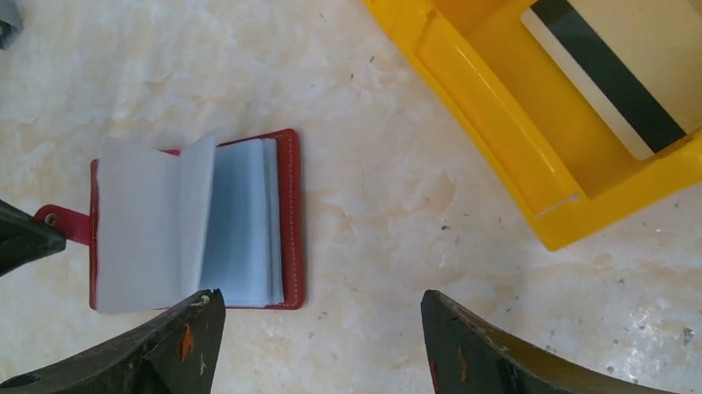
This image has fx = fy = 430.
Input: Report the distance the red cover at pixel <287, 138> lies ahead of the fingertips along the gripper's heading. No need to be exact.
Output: 12 centimetres
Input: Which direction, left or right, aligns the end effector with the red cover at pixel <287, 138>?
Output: Left
